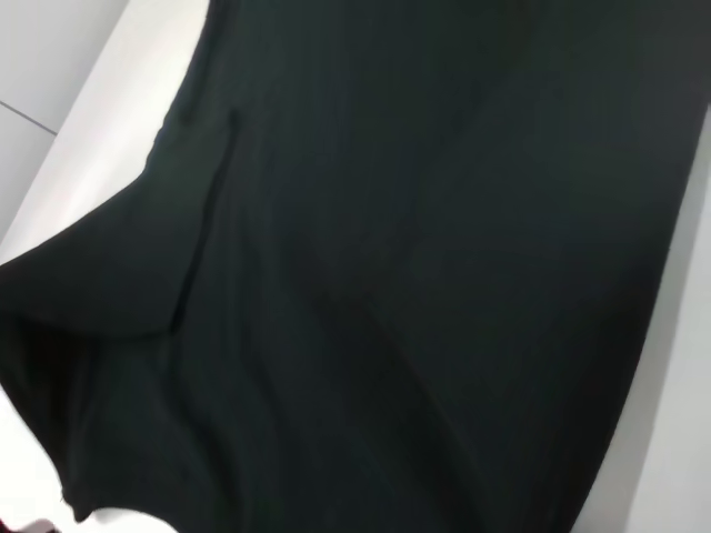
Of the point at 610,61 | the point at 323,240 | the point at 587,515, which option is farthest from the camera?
the point at 323,240

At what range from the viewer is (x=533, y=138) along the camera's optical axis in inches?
12.77

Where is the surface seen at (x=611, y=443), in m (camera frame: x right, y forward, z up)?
(0.097, 0.263, -0.068)

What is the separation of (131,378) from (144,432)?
0.052 metres

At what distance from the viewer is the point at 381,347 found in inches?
13.27

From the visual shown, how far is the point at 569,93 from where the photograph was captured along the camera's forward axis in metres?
0.319

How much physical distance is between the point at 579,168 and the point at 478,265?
63mm

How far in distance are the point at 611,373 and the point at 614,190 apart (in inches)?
3.08

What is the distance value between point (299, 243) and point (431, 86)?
0.117 meters

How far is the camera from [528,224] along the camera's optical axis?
308 mm

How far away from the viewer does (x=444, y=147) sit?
1.166 ft

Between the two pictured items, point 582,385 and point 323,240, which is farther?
point 323,240

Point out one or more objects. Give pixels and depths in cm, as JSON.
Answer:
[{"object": "black shirt", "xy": [389, 278], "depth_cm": 35.1}]

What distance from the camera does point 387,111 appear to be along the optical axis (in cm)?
39.2

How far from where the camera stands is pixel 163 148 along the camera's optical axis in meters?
0.590

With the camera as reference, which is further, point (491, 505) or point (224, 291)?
point (224, 291)

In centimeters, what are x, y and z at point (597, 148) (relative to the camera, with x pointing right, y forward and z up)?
(10.5, 30.1, 5.4)

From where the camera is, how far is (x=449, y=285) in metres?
0.324
